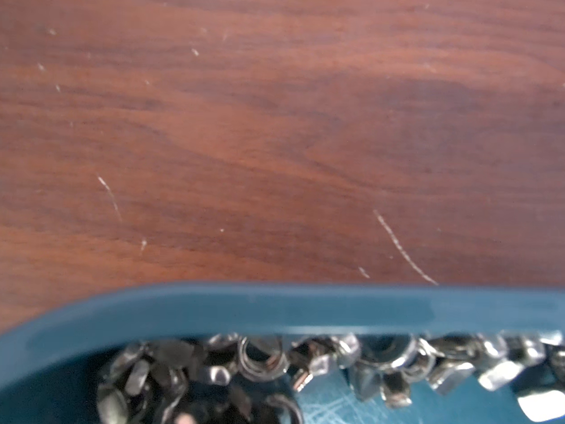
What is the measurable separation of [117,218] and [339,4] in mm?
99

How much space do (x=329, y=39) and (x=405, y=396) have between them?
0.110m

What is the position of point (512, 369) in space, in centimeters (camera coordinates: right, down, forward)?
(7.8, 5.1, 11.0)

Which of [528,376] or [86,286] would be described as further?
[528,376]

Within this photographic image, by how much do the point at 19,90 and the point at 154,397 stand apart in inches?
3.86

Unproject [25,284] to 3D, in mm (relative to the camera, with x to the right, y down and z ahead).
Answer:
(-80, 21, 83)

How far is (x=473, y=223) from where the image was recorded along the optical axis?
0.119 m

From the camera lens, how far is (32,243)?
8.4cm

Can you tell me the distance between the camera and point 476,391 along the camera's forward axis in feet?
0.371

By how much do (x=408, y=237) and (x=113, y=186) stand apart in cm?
10.2

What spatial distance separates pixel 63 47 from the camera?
0.293 feet

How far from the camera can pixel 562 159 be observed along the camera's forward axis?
12.8cm

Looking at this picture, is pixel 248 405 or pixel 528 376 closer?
pixel 248 405

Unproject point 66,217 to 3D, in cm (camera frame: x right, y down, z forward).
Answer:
(-6.8, 0.2, 8.7)

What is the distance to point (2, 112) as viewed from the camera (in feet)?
0.277

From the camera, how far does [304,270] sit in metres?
0.104

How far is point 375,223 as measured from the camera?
110 mm

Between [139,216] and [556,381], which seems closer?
[139,216]

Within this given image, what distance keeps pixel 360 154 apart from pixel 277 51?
0.042m

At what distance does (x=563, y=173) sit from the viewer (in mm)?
128

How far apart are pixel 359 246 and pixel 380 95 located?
0.049 m
